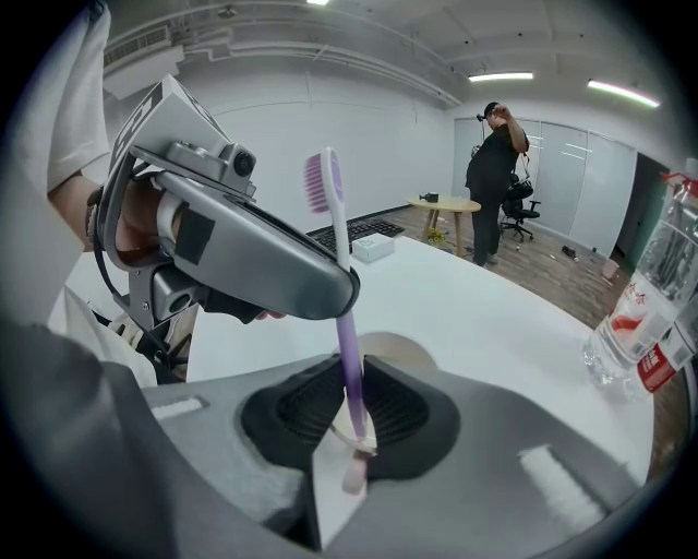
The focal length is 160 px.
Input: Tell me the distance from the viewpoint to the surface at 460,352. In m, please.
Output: 0.18
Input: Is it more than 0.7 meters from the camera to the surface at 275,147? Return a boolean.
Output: True
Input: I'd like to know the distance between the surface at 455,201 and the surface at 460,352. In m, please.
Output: 1.30
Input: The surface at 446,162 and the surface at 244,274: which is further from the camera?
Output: surface at 446,162
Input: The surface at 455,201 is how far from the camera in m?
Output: 1.08
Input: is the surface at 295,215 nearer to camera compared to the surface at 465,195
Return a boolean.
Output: True
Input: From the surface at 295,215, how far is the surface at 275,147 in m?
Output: 1.04
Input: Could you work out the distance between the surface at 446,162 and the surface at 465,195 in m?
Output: 1.04
